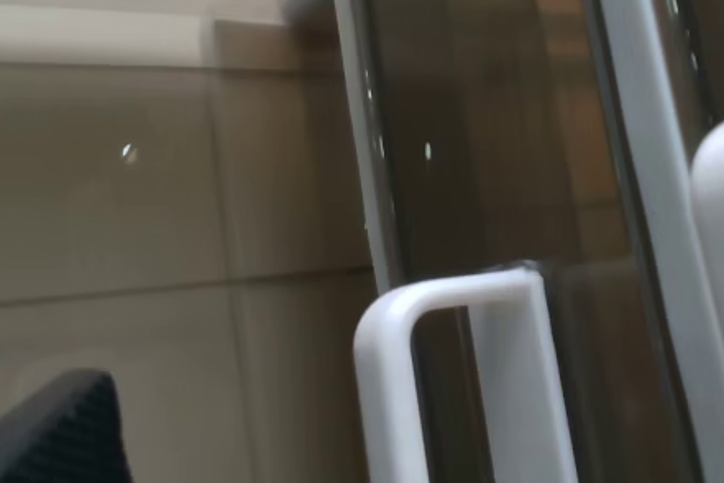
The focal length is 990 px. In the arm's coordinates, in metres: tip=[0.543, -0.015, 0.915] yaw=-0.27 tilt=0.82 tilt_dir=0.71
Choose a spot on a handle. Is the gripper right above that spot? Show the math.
Handle: pixel (534, 467)
Spot straight below the gripper: (341, 400)
Error right in the image: about 0.039 m
Error up in the image: about -0.012 m
Image right, in the arm's axes = (cos(yaw), sin(yaw)) = (cos(-0.27), sin(-0.27)) = (0.964, -0.267)
Image up, in the arm's axes = (-sin(yaw), cos(yaw)) = (0.267, 0.964)
Move = error right * image right + error up * image up = 0.039 * (0.964, -0.267) + (-0.012) * (0.267, 0.964) = (0.034, -0.022) m
New position = tip + move = (0.543, -0.015) + (0.034, -0.022) = (0.577, -0.037) m
Distance to move = sqrt(0.034^2 + (-0.022)^2) = 0.040 m
Lined up (within 0.02 m)? 0.040 >= 0.02, so no
